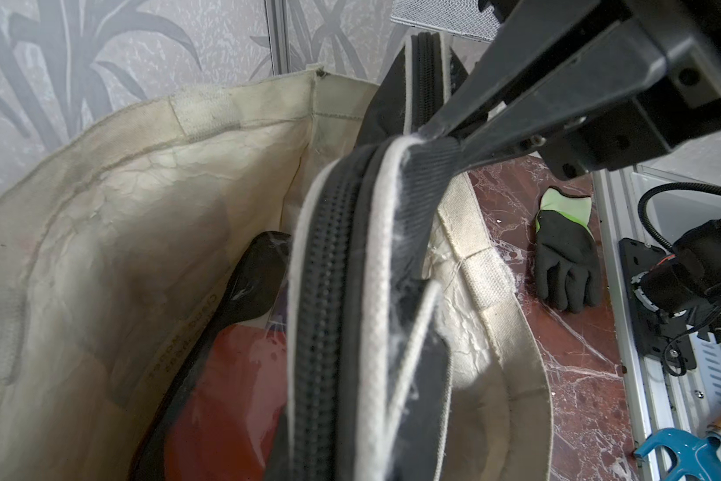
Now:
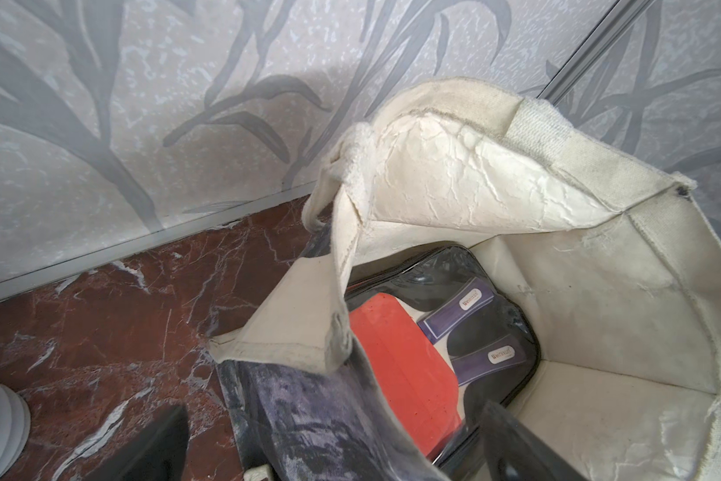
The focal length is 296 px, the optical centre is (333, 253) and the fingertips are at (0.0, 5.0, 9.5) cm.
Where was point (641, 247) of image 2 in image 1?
[341, 122]
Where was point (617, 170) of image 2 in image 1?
[280, 91]
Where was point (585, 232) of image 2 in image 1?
[310, 146]
